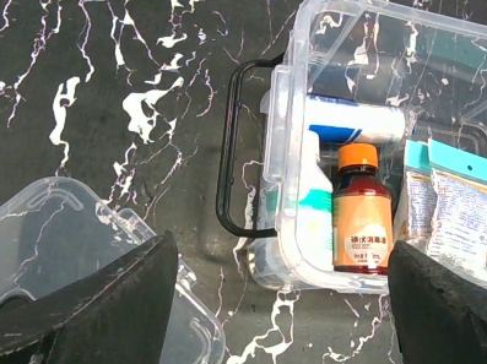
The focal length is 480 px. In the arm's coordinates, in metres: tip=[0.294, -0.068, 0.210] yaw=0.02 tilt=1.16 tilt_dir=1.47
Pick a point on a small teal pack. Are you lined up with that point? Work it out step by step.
Small teal pack: pixel (472, 185)
Spot straight below the gripper: (208, 291)
Offset right in the image ~ 0.187 m
Offset up in the image ~ 0.078 m
Image right, in the arm's axes = (cos(yaw), sin(yaw)) = (cos(0.02), sin(0.02)) = (1.000, 0.020)
Image up, in the arm's axes = (-sin(yaw), cos(yaw)) = (-0.020, 1.000)
Move = offset right * image right + offset up * image up = 0.187 * (1.000, 0.020) + 0.078 * (-0.020, 1.000) = (0.185, 0.082) m
Goal = tip + move = (0.294, -0.068) + (0.185, 0.082) = (0.479, 0.014) m
Distance to move = sqrt(0.185**2 + 0.082**2) = 0.202 m
Lined up (within 0.02 m)? 0.202 >= 0.02, so no
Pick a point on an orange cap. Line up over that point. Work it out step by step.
Orange cap: pixel (356, 155)
Spot straight below the gripper: (208, 291)
Offset right in the image ~ 0.097 m
Offset up in the image ~ 0.096 m
Image right, in the arm's axes = (cos(yaw), sin(yaw)) = (cos(0.02), sin(0.02)) = (1.000, 0.020)
Image up, in the arm's axes = (-sin(yaw), cos(yaw)) = (-0.020, 1.000)
Move = offset right * image right + offset up * image up = 0.097 * (1.000, 0.020) + 0.096 * (-0.020, 1.000) = (0.095, 0.098) m
Goal = tip + move = (0.294, -0.068) + (0.095, 0.098) = (0.389, 0.030) m
Distance to move = sqrt(0.095**2 + 0.098**2) = 0.136 m
Lined up already (within 0.02 m)? 0.136 >= 0.02, so no
